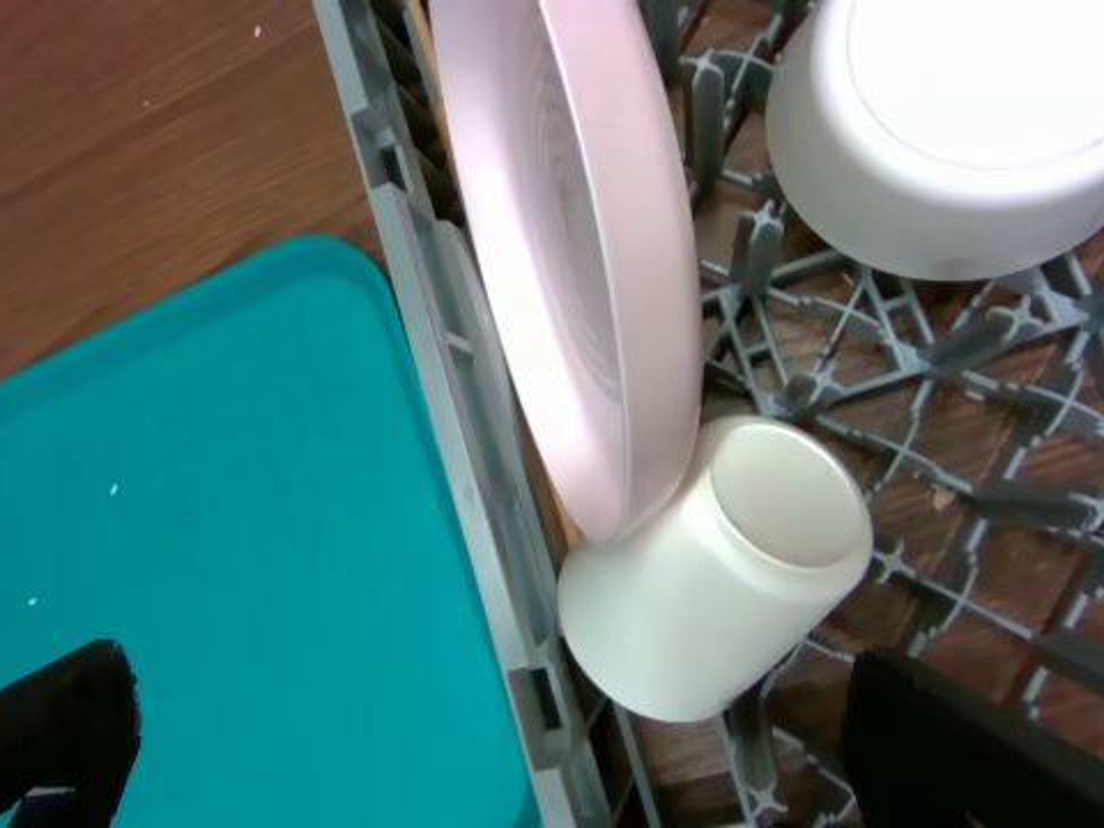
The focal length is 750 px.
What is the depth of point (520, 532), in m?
0.258
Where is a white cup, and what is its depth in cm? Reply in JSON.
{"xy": [725, 576], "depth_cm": 18.9}
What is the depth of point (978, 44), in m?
0.205
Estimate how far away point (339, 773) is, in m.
0.339
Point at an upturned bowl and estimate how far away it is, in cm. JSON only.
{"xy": [978, 116], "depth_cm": 20.4}
